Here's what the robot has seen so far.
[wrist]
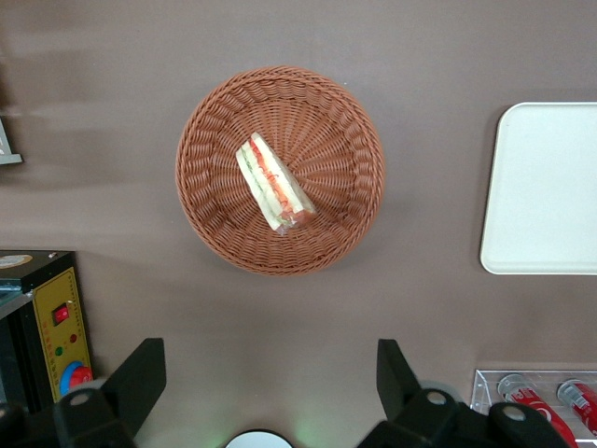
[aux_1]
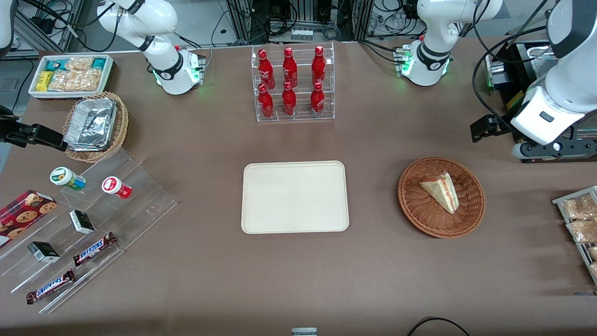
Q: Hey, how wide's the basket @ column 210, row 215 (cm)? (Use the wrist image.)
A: 29
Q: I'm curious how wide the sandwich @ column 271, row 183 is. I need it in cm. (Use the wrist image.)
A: 5
